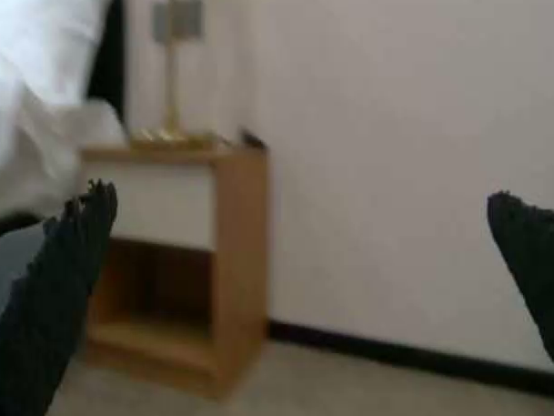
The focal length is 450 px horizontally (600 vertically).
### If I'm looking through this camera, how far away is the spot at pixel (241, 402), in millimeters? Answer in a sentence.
The distance between the lens and the spot at pixel (241, 402) is 1037 millimeters.

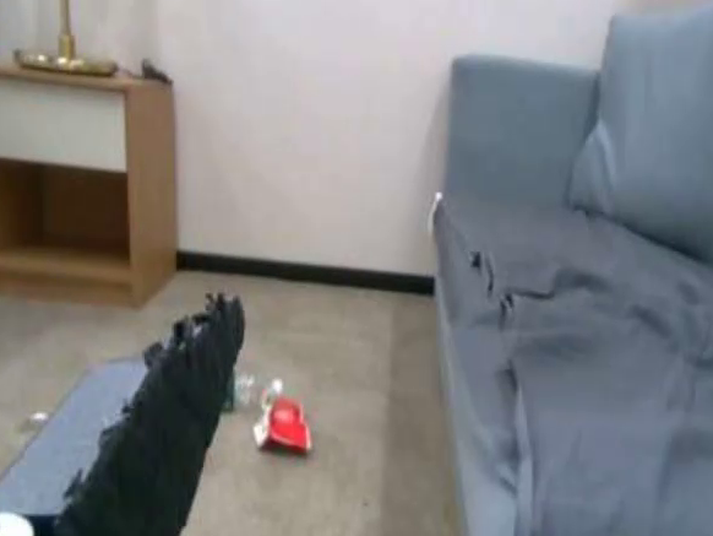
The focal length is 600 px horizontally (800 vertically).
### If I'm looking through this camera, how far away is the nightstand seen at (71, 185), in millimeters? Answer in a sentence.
The distance between the lens and the nightstand seen at (71, 185) is 1949 millimeters.

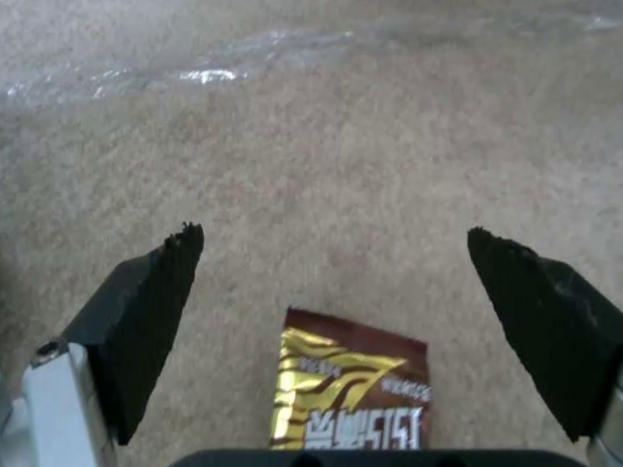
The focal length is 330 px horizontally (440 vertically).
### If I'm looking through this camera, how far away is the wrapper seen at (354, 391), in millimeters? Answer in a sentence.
The distance between the lens and the wrapper seen at (354, 391) is 161 millimeters.

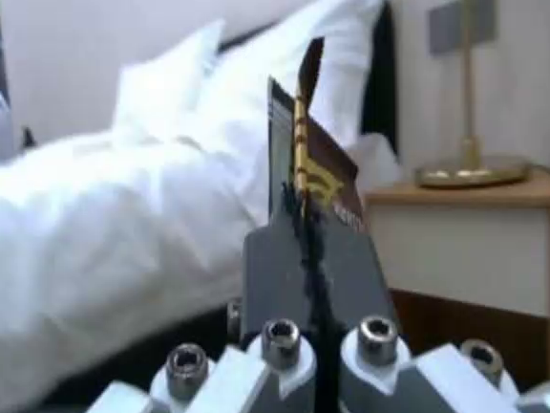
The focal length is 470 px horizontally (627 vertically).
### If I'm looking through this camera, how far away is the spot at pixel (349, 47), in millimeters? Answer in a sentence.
The distance between the lens and the spot at pixel (349, 47) is 1289 millimeters.

